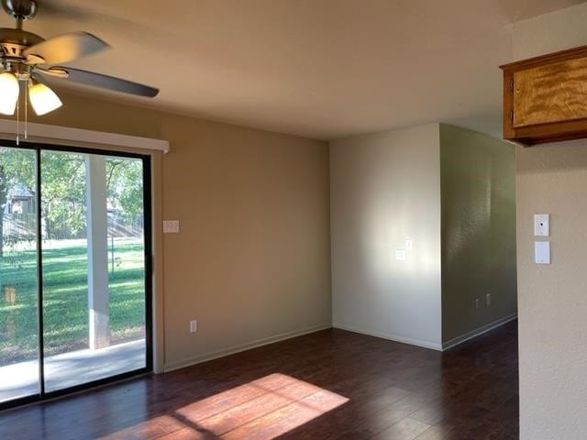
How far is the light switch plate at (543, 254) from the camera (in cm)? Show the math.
Edges: (542, 240), (542, 264)
Actual size ~ 12.0 cm
Size in pixels = 264 - 240 = 24 px
Focal length ~ 430 px
Distance from the camera = focal length * actual size / size in pixels = 430 * 12.0 / 24 = 215.0 cm
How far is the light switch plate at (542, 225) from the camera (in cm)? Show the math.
Edges: (541, 213), (541, 236)
Actual size ~ 11.7 cm
Size in pixels = 236 - 213 = 23 px
Distance from the camera = focal length * actual size / size in pixels = 430 * 11.7 / 23 = 218.7 cm
